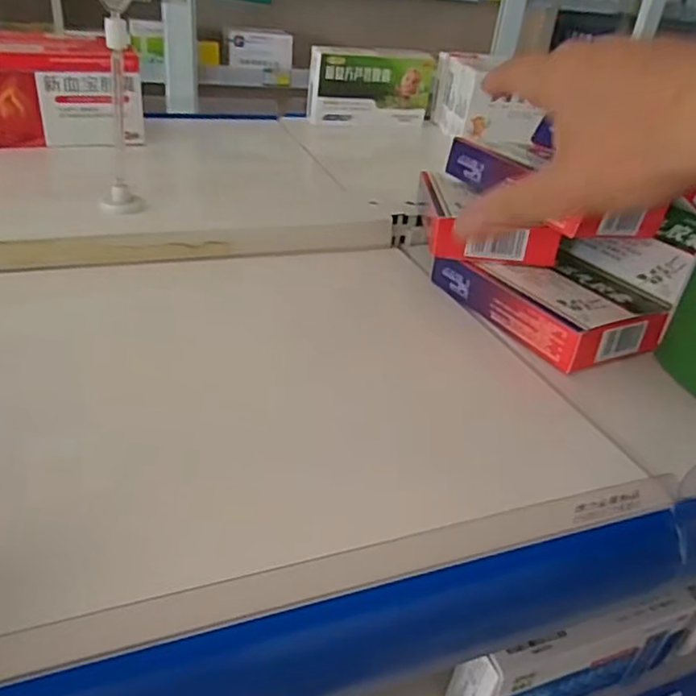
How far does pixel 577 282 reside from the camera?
1.245 ft

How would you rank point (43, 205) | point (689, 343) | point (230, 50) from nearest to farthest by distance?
point (689, 343), point (43, 205), point (230, 50)

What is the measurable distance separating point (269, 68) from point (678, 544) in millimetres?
1537

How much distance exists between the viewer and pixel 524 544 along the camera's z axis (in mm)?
230

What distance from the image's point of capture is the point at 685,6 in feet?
5.782

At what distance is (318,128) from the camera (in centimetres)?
75.1

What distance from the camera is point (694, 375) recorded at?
0.330 metres

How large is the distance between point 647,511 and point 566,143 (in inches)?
6.21

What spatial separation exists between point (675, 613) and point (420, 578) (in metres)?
0.210

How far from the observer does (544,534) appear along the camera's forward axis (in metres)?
0.230

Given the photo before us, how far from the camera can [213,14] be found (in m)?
1.569

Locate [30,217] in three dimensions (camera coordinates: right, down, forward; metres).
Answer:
(-0.302, -0.124, 0.600)

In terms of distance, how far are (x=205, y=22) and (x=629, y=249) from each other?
4.872 ft

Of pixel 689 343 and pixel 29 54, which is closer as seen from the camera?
pixel 689 343

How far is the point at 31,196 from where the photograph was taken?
0.593 meters

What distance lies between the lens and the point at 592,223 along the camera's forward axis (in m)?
0.366

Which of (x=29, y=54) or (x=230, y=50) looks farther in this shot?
(x=230, y=50)

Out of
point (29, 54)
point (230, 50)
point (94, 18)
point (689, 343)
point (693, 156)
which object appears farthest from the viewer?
point (230, 50)

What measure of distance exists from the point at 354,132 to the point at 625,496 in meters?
0.615

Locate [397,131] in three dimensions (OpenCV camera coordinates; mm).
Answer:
(60, -262, 766)

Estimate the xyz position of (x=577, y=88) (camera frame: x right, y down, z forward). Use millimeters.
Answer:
(99, -112, 273)

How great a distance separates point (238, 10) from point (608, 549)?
167.8 cm

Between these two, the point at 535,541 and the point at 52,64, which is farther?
the point at 52,64
